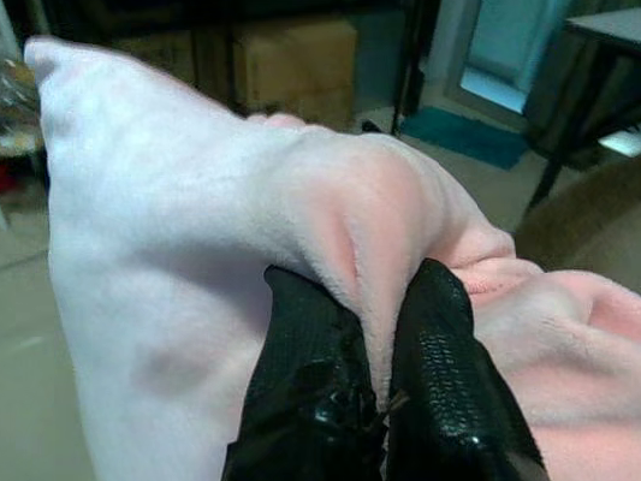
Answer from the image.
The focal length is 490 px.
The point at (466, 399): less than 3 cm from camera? no
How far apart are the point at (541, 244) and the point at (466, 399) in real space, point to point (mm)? 529
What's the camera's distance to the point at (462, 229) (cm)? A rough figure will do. 12
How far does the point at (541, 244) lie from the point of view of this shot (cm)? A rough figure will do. 54
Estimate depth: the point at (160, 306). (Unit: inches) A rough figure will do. 5
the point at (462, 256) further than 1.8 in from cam yes
